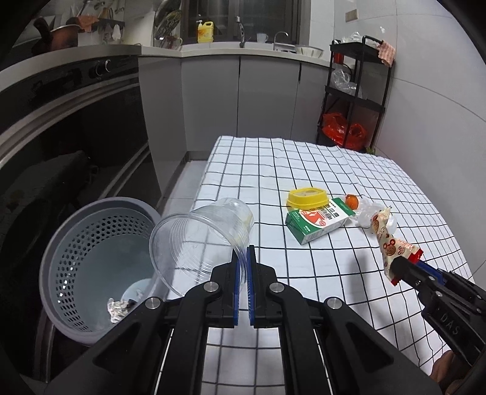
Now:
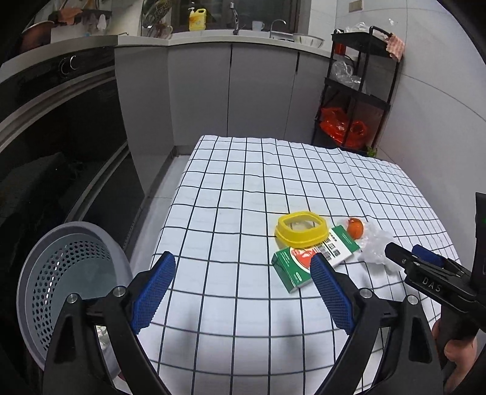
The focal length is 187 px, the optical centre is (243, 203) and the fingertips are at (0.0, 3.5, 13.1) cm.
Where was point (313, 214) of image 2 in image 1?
[316, 189]
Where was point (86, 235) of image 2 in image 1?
[123, 208]
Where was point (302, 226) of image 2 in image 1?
[308, 194]
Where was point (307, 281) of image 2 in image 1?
[315, 234]
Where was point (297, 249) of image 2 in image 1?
[305, 211]
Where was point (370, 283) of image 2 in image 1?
[368, 243]
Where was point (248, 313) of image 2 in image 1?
[270, 258]
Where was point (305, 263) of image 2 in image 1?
[312, 220]
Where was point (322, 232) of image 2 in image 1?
[323, 198]
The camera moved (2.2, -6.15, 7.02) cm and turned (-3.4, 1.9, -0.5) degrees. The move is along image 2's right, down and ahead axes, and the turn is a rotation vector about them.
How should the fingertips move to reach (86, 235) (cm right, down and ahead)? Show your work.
Match in image 1: (123, 208)
Lens distortion: too large to triangulate
Depth ≈ 21.9 cm
Right of the camera ≈ -25.4 cm
Down from the camera ≈ 5.1 cm
From the fingertips = (right, down, depth) - fingertips = (-25.4, 5.1, 21.9) - (0.0, 3.5, 13.1) = (-25.4, 1.6, 8.8) cm
Between the fingers? no
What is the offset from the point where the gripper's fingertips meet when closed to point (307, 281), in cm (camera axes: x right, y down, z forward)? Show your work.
Match in image 1: (315, 234)
Lens distortion: too large to triangulate
Depth ≈ 20.0 cm
Right of the camera ≈ 7.7 cm
Down from the camera ≈ 9.4 cm
From the fingertips = (right, down, depth) - fingertips = (7.7, 9.4, 20.0) - (0.0, 3.5, 13.1) = (7.7, 5.9, 6.9) cm
Between the fingers? no
